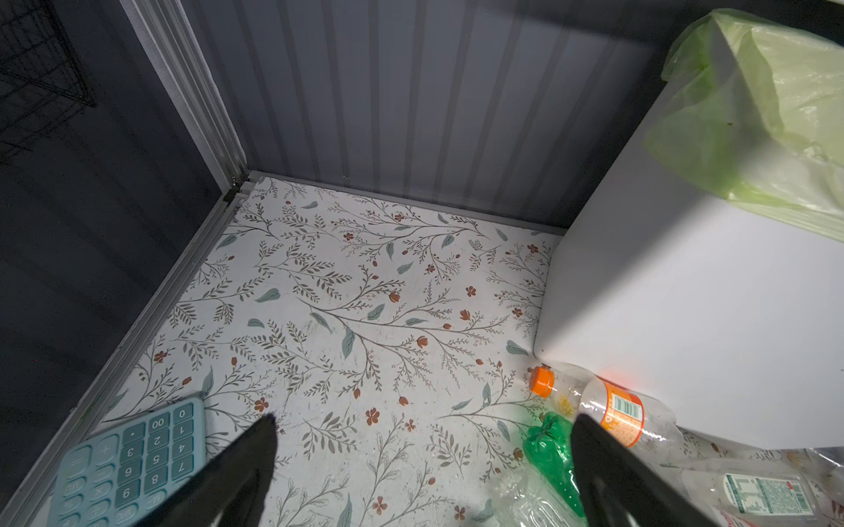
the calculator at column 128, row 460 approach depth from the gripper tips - 11.7 cm.
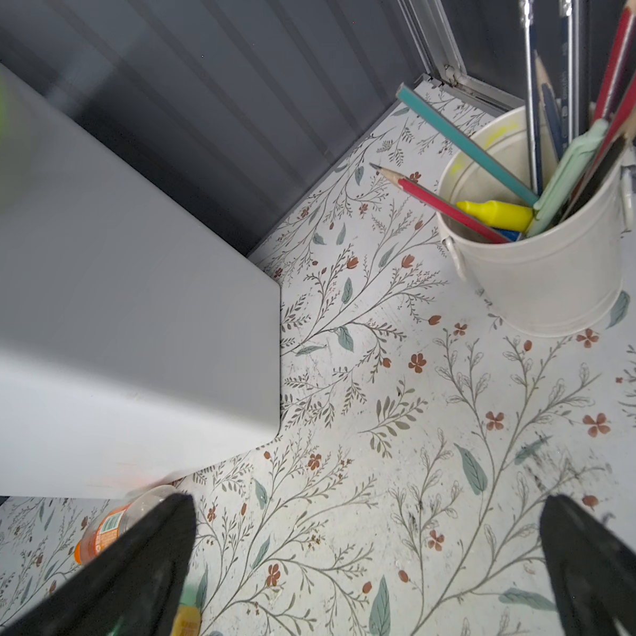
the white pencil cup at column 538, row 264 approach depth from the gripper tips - 11.5 cm.
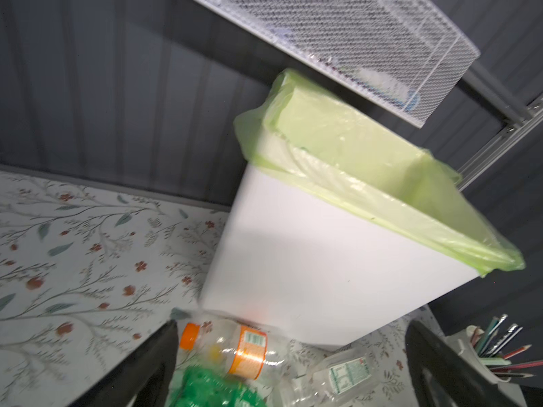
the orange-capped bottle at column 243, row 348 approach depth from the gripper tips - 13.2 cm.
